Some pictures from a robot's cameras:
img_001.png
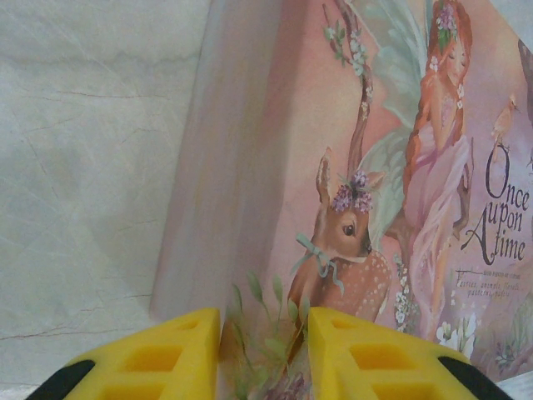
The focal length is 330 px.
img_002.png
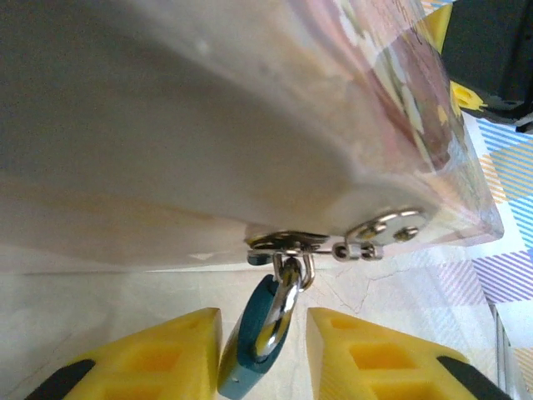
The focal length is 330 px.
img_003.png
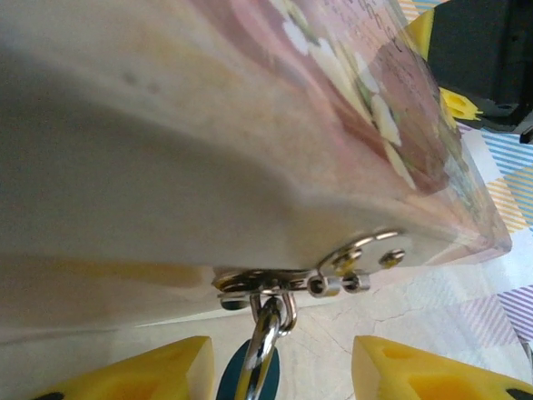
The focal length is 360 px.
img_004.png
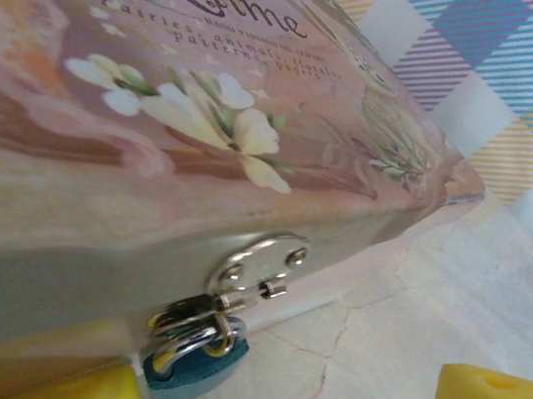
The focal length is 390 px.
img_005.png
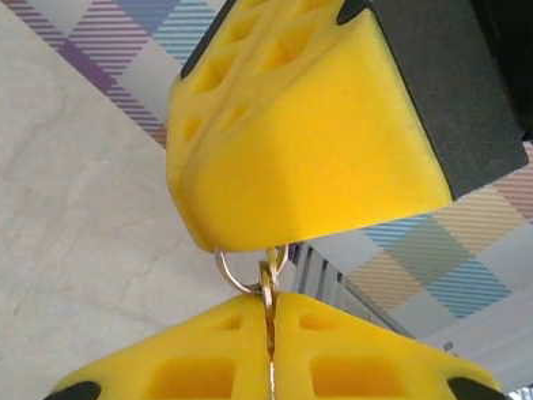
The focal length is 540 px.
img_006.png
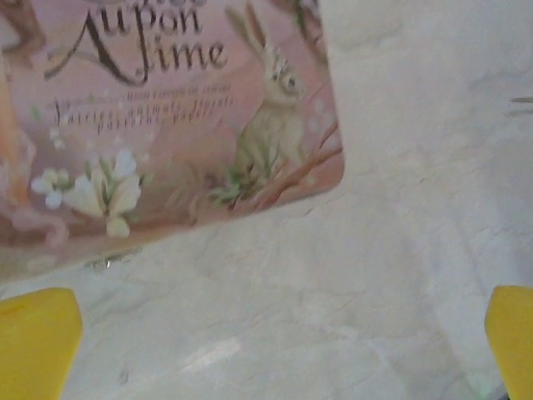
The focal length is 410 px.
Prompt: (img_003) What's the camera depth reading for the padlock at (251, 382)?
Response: Looks like 8.4 cm.

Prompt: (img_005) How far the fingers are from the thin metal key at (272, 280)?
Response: Close to 1.1 cm.

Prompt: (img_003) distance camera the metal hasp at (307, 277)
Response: Approximately 8.2 cm.

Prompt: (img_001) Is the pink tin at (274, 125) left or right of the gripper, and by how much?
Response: Roughly 0.3 cm right.

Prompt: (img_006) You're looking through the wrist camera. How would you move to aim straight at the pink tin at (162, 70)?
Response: The offset is 4.9 cm left and 2.9 cm up.

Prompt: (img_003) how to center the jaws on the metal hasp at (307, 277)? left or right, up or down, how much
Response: Translate 0.6 cm right and 2.4 cm up.

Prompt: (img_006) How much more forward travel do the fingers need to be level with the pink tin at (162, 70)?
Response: Approximately 9.8 cm.

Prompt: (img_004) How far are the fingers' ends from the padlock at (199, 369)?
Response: approx 2.1 cm

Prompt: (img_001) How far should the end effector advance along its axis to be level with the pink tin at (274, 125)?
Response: About 2.0 cm, forward only.

